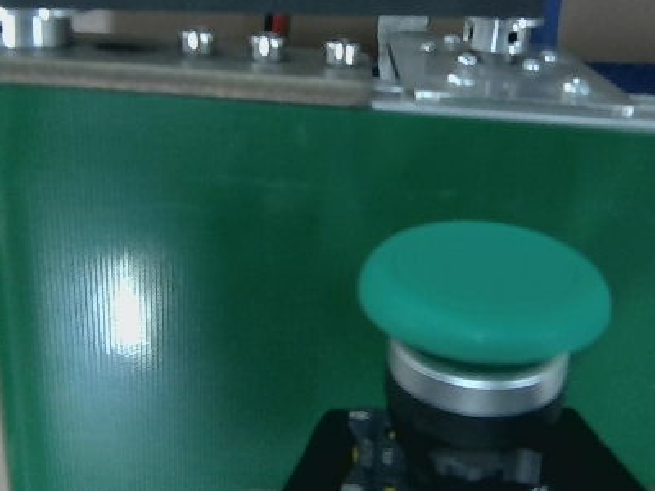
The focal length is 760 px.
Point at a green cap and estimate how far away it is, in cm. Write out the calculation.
Pixel: (470, 292)
Endpoints: (359, 292), (608, 292)
Apparent size = 608 - 359 = 249 px
Physical size: about 4.1 cm
Distance from the camera = focal length * physical size / apparent size = 760 * 4.1 / 249 = 12.5 cm
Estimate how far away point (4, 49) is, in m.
0.142
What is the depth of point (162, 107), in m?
0.146
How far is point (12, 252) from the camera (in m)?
0.155
